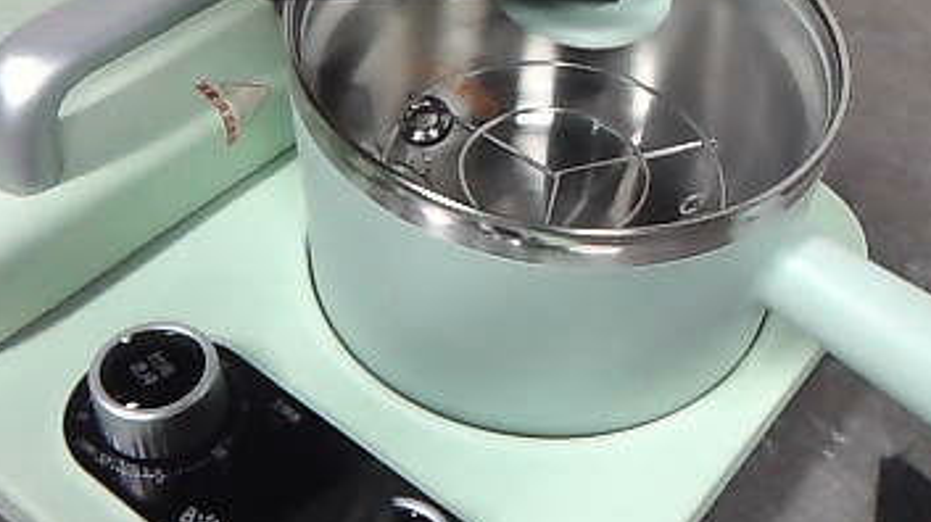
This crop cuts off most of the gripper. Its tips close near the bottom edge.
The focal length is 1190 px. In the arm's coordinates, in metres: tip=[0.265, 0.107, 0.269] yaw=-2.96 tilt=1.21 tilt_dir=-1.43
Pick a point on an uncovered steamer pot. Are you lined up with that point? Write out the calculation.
Uncovered steamer pot: pixel (563, 233)
Where the gripper would land if it went straight down: below the picture
Error right in the picture ~ -0.007 m
Error up in the picture ~ 0.137 m
Picture right, in the arm's axes = (cos(yaw), sin(yaw)) = (cos(-2.96), sin(-2.96)) = (-0.984, -0.181)
Picture up, in the arm's axes = (-sin(yaw), cos(yaw)) = (0.181, -0.984)
Move = error right * picture right + error up * picture up = -0.007 * (-0.984, -0.181) + 0.137 * (0.181, -0.984) = (0.032, -0.134) m
Target = tip + move = (0.265, 0.107) + (0.032, -0.134) = (0.297, -0.027) m
Distance to move = sqrt(0.032**2 + (-0.134)**2) = 0.138 m
Lined up (within 0.02 m)? 0.138 >= 0.02, so no
